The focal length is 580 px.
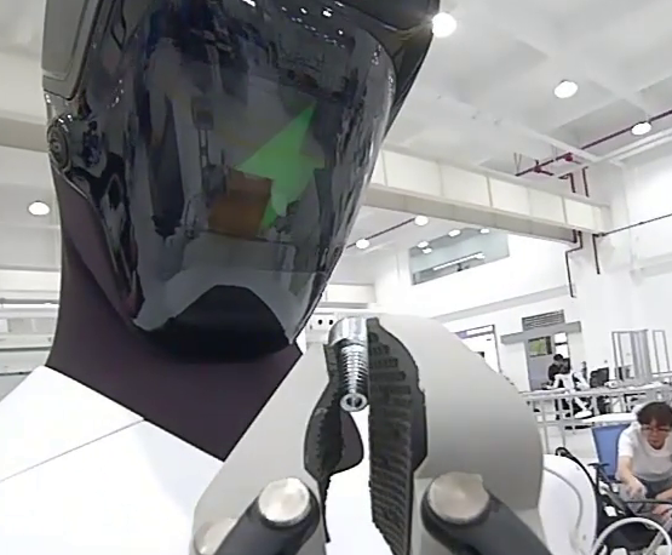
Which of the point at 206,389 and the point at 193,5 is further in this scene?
the point at 206,389

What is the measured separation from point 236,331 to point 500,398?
22.0 centimetres

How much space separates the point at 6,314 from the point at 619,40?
657.4 cm

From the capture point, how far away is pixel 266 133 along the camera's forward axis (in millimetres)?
266

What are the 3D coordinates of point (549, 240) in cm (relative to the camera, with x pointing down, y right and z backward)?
(-47.4, 257.4, -707.4)

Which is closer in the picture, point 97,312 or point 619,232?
point 97,312

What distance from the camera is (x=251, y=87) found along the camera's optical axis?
256mm

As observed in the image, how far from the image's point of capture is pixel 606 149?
23.215 feet

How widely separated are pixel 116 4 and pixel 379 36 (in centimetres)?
10.9

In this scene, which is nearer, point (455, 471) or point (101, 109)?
point (455, 471)

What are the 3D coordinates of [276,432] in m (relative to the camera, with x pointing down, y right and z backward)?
(0.028, -0.012, -0.103)

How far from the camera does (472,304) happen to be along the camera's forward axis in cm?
678.7

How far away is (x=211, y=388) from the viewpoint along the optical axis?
0.954 feet

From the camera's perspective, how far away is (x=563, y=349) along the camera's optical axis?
6387mm

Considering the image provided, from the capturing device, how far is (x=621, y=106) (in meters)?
6.340

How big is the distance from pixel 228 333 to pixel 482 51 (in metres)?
5.486

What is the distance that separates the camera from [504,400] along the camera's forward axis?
99 millimetres
